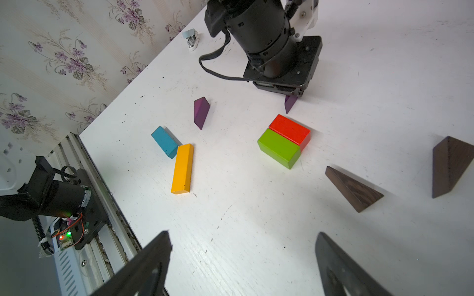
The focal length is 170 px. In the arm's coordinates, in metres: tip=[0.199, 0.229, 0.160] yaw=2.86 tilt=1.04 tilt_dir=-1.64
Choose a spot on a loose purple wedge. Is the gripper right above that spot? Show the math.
Loose purple wedge: pixel (201, 112)
Going straight down, the gripper lands at: (276, 249)
Offset right in the picture ≈ -0.134 m
Offset up in the picture ≈ 0.239 m
Picture right, in the arm's axes = (cos(yaw), sin(yaw)) = (cos(2.86), sin(2.86)) = (-0.961, 0.278)
Picture up, in the arm's axes = (-sin(yaw), cos(yaw)) = (-0.278, -0.961)
Move = offset right × picture right + offset up × picture up = -0.134 × (-0.961, 0.278) + 0.239 × (-0.278, -0.961) = (0.062, -0.267) m
Goal = tip + move = (0.199, 0.229) + (0.062, -0.267) = (0.261, -0.038) m
Length of the move = √(0.062² + (-0.267)²) = 0.274 m
Lined up (within 0.02 m)? 0.274 ≥ 0.02, so no
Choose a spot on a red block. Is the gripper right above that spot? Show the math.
Red block: pixel (288, 127)
Going straight down, the gripper lands at: (276, 249)
Offset right in the picture ≈ 0.040 m
Offset up in the picture ≈ 0.156 m
Picture right, in the arm's axes = (cos(yaw), sin(yaw)) = (cos(2.86), sin(2.86)) = (-0.961, 0.278)
Picture up, in the arm's axes = (-sin(yaw), cos(yaw)) = (-0.278, -0.961)
Move = offset right × picture right + offset up × picture up = 0.040 × (-0.961, 0.278) + 0.156 × (-0.278, -0.961) = (-0.082, -0.139) m
Goal = tip + move = (0.199, 0.229) + (-0.082, -0.139) = (0.117, 0.090) m
Length of the move = √((-0.082)² + (-0.139)²) = 0.161 m
Lined up (within 0.02 m)? 0.161 ≥ 0.02, so no
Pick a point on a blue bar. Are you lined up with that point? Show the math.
Blue bar: pixel (164, 141)
Going straight down, the gripper lands at: (276, 249)
Offset right in the picture ≈ -0.221 m
Offset up in the picture ≈ 0.190 m
Picture right, in the arm's axes = (cos(yaw), sin(yaw)) = (cos(2.86), sin(2.86)) = (-0.961, 0.278)
Picture up, in the arm's axes = (-sin(yaw), cos(yaw)) = (-0.278, -0.961)
Move = offset right × picture right + offset up × picture up = -0.221 × (-0.961, 0.278) + 0.190 × (-0.278, -0.961) = (0.160, -0.244) m
Goal = tip + move = (0.199, 0.229) + (0.160, -0.244) = (0.359, -0.015) m
Length of the move = √(0.160² + (-0.244)²) = 0.292 m
Lined up (within 0.02 m)? 0.292 ≥ 0.02, so no
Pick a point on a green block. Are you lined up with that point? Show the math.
Green block: pixel (278, 147)
Going straight down, the gripper lands at: (276, 249)
Offset right in the picture ≈ 0.020 m
Offset up in the picture ≈ 0.126 m
Picture right, in the arm's axes = (cos(yaw), sin(yaw)) = (cos(2.86), sin(2.86)) = (-0.961, 0.278)
Picture up, in the arm's axes = (-sin(yaw), cos(yaw)) = (-0.278, -0.961)
Move = offset right × picture right + offset up × picture up = 0.020 × (-0.961, 0.278) + 0.126 × (-0.278, -0.961) = (-0.054, -0.116) m
Goal = tip + move = (0.199, 0.229) + (-0.054, -0.116) = (0.145, 0.113) m
Length of the move = √((-0.054)² + (-0.116)²) = 0.128 m
Lined up (within 0.02 m)? 0.128 ≥ 0.02, so no
